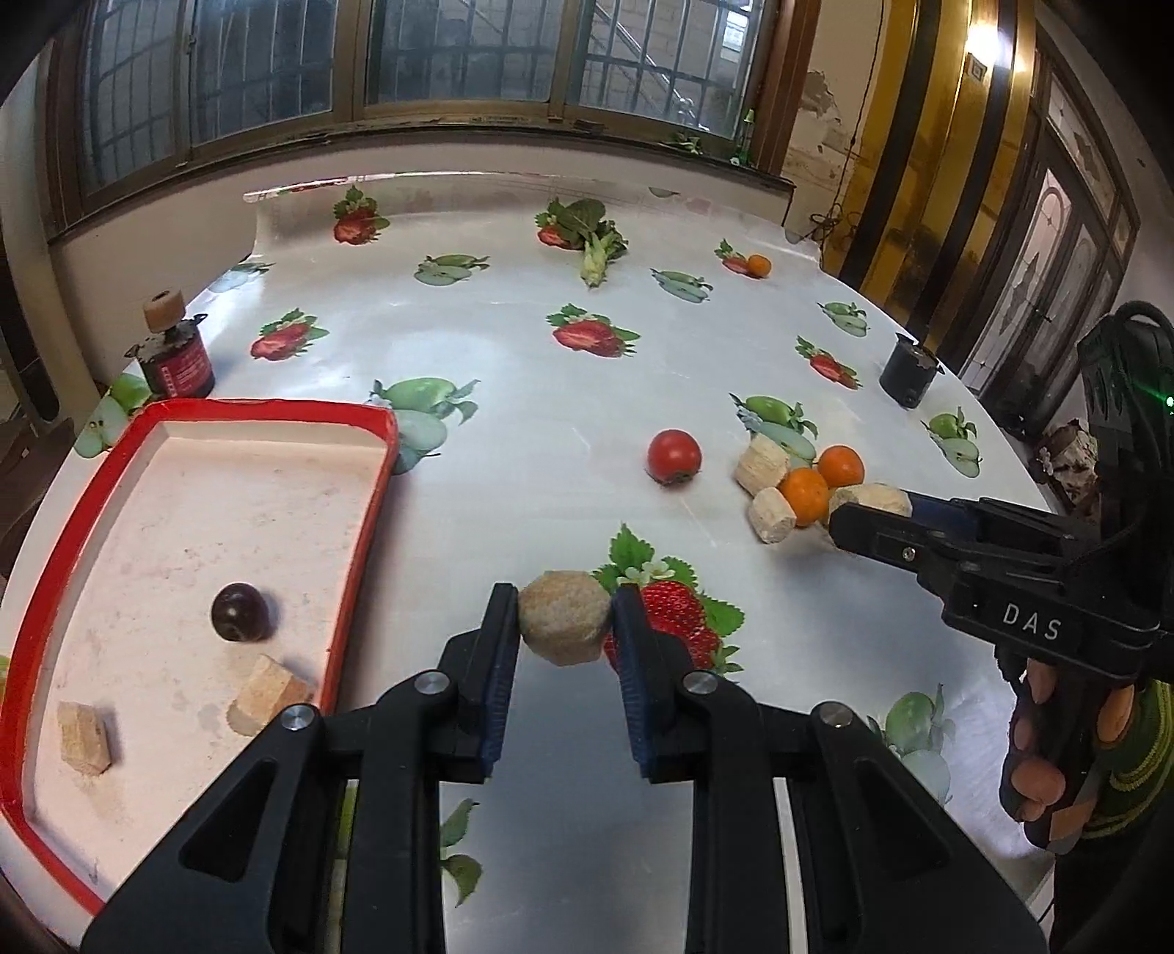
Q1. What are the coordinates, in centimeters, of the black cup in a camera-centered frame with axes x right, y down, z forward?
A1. (36.9, -11.9, 36.6)

